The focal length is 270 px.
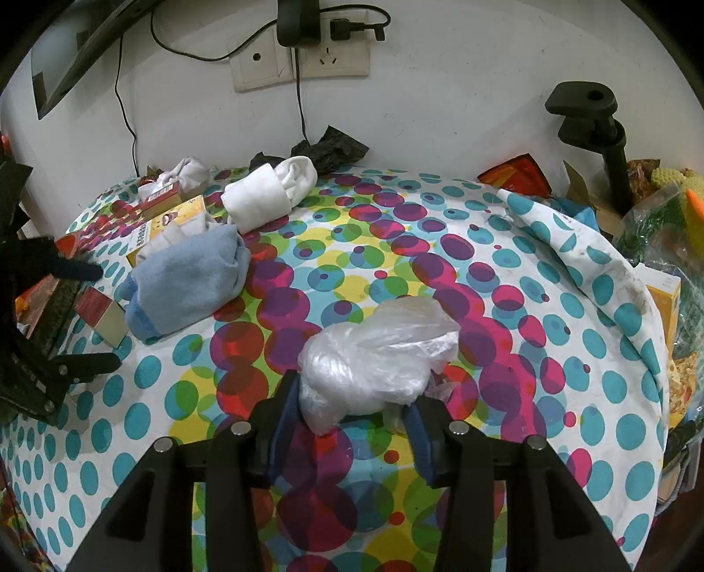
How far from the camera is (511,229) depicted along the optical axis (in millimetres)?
209

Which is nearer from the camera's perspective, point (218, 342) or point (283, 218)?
point (218, 342)

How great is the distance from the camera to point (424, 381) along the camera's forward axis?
8.7 centimetres

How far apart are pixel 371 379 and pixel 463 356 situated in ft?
0.233

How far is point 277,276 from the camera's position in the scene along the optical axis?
18.4cm

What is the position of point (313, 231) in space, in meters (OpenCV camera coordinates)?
(-0.028, -0.060, 0.216)

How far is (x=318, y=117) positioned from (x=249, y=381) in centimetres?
29.4

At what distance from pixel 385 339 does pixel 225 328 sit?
111mm

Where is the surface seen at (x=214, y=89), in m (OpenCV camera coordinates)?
(-0.179, -0.288, 0.244)

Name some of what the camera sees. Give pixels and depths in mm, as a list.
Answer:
- polka-dot cloth (484,273): 174 mm
- plastic bag (379,352): 93 mm

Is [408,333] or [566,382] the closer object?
[408,333]

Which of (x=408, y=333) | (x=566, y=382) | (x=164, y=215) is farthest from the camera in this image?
(x=164, y=215)

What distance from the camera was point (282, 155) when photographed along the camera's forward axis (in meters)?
0.315

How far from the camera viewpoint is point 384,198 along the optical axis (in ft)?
0.805

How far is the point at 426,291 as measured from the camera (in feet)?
0.545

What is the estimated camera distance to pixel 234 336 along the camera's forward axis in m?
0.153

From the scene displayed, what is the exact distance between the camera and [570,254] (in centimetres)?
14.7

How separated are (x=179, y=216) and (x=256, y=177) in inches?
3.20
